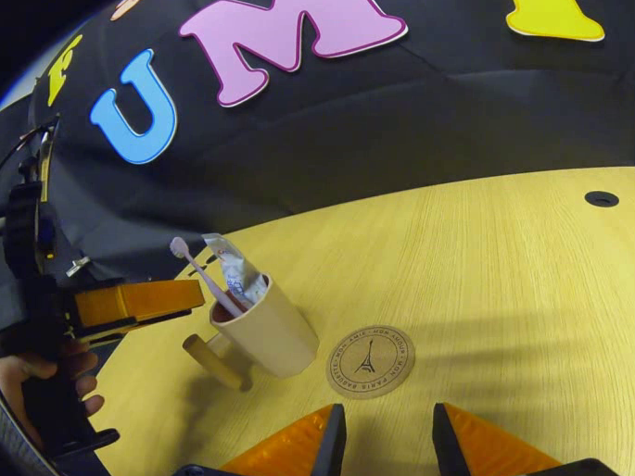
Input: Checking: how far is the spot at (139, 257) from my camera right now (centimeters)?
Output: 93.6 cm
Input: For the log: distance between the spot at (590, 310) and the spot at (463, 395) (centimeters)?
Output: 14.2 cm
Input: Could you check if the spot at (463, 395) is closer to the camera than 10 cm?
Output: No
